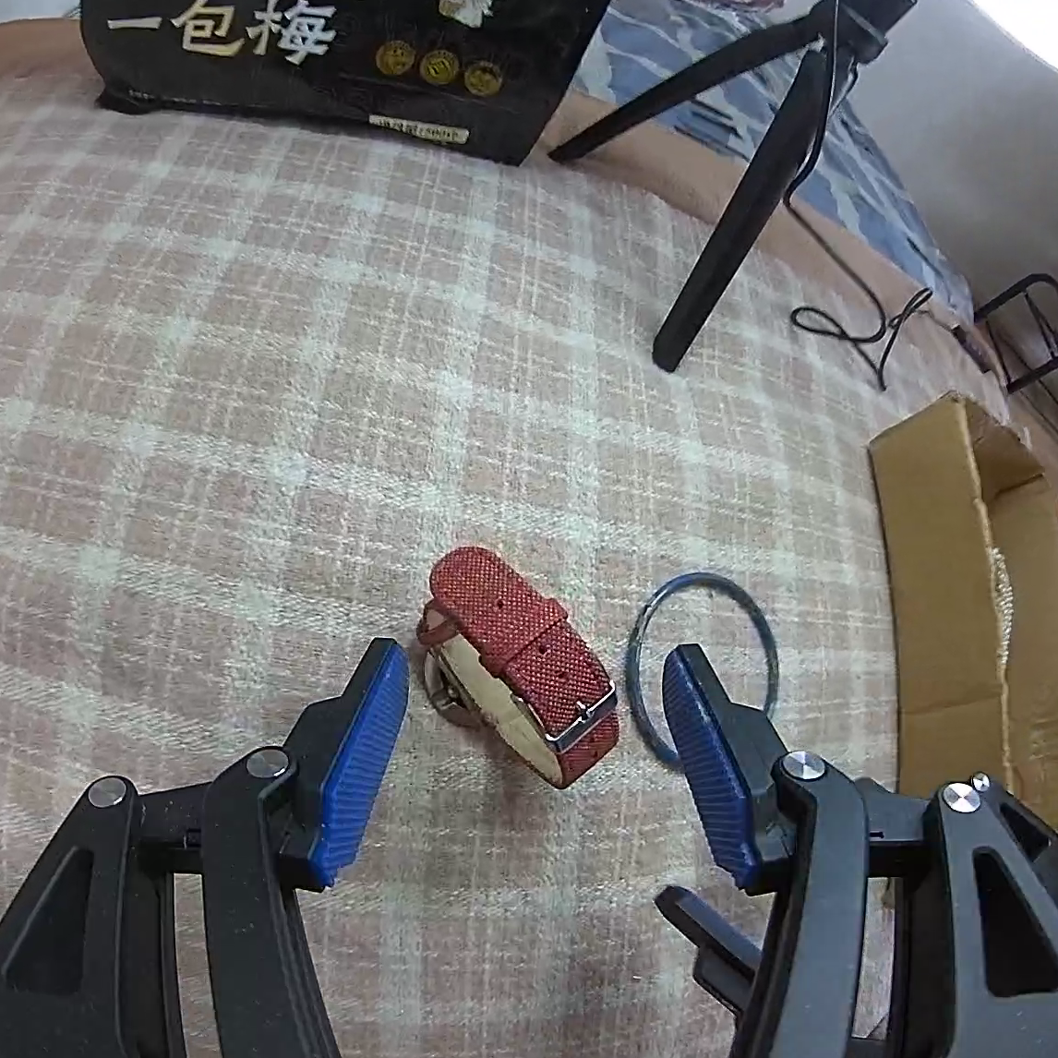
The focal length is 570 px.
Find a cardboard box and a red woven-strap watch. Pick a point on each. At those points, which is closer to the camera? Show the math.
Cardboard box: pixel (963, 490), depth: about 20.5 cm
Red woven-strap watch: pixel (507, 661), depth: about 11.2 cm
Compare the depths: 11.2 < 20.5
Closer: red woven-strap watch
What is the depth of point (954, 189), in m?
1.207
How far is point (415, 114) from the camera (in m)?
0.206
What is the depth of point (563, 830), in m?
0.151
